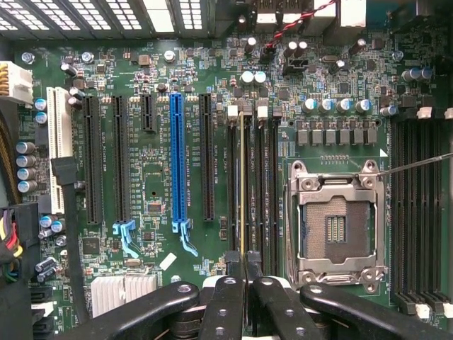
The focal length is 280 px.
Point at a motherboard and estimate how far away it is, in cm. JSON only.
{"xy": [213, 148], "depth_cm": 20.4}
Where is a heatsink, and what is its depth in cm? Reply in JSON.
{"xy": [112, 292], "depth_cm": 19.9}
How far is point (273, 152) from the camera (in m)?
0.207
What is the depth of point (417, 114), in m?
0.194
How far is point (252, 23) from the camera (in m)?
0.199
